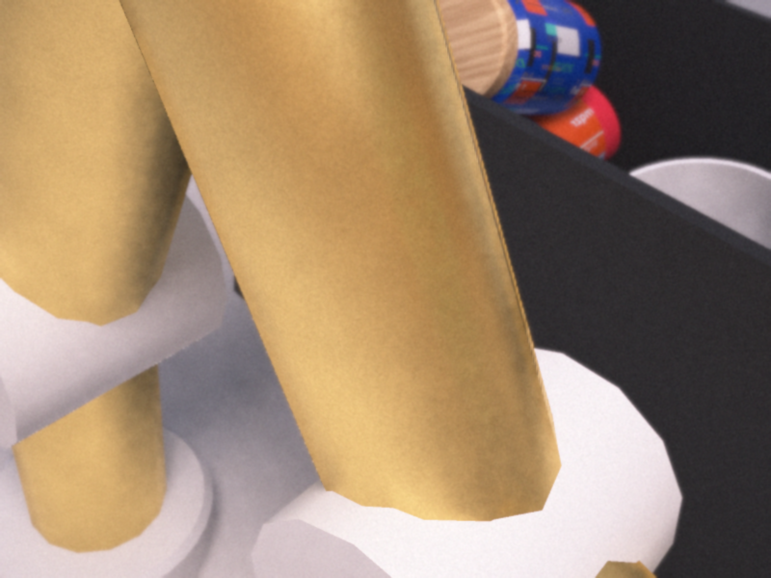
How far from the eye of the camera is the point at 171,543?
1.202 ft

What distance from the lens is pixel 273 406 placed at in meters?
0.484

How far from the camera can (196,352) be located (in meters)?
0.510

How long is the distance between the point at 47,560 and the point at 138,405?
0.095 m

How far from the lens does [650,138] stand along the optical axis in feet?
1.845

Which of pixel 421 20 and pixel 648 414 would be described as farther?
pixel 648 414

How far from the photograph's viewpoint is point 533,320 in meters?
0.363

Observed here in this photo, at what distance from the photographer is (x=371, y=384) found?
0.165 metres

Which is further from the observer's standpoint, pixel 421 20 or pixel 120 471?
pixel 120 471

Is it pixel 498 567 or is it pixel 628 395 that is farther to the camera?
pixel 628 395

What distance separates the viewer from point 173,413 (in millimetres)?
469

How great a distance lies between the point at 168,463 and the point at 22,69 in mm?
259

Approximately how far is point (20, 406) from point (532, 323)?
0.707ft

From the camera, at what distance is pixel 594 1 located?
553 mm

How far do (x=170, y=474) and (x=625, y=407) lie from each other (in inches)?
10.08

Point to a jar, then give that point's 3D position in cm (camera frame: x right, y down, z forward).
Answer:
[523,51], at (7.4, -12.7, 42.6)

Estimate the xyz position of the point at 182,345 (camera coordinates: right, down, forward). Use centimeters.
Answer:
(-7.9, 2.2, 30.9)

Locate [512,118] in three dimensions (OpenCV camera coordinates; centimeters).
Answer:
(5.3, -7.1, 33.3)
